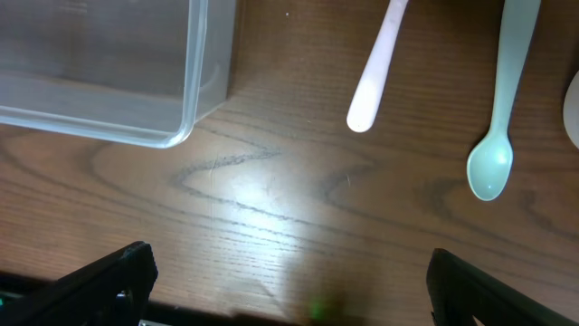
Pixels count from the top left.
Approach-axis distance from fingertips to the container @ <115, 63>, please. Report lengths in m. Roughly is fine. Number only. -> 0.19
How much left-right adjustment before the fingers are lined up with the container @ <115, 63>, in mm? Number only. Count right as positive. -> -150
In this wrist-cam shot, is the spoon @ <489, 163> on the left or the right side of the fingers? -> right
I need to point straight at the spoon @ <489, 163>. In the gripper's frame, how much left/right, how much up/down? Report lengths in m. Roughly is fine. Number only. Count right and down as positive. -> 0.16, 0.03
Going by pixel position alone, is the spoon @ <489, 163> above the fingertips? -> yes
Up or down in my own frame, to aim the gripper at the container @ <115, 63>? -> up
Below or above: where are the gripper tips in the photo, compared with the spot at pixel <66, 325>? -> above
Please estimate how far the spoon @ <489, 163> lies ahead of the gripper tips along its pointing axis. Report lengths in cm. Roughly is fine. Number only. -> 14
